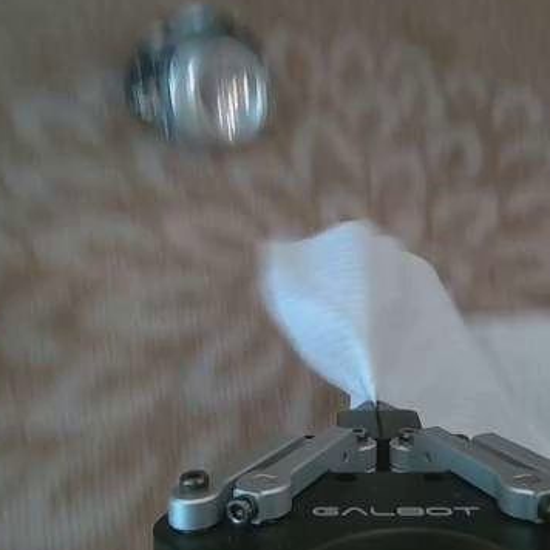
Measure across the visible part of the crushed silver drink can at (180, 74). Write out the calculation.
Actual size ≈ 8.4 cm
Opposite edges: (129, 74), (266, 74)
Size in pixels = 266 - 129 = 137 px
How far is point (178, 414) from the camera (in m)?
0.27
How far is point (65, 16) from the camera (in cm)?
41.1
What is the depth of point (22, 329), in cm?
28.3
